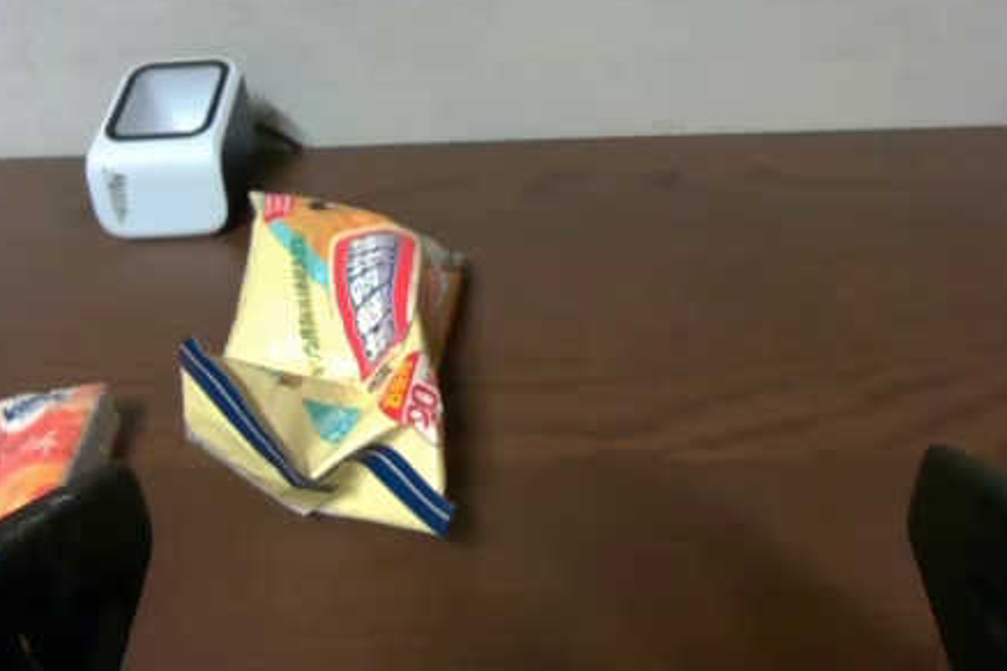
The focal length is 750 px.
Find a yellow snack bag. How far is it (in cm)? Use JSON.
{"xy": [316, 404], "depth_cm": 28.8}
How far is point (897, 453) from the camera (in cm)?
31.2
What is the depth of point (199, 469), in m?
0.322
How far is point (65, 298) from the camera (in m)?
0.443
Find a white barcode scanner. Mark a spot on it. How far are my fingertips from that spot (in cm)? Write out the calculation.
Where the fingertips would meet: at (514, 527), depth ≈ 9.5 cm
White barcode scanner: at (171, 144), depth ≈ 47.4 cm
Forward = object depth - fingertip depth = 47.4 - 9.5 = 37.9 cm
Right of the fingertips ≈ -21.9 cm
Down from the fingertips ≈ -10.4 cm
Straight-line distance = √(forward² + right² + down²) = √(37.9² + (-21.9)² + (-10.4)²) = 45.0 cm
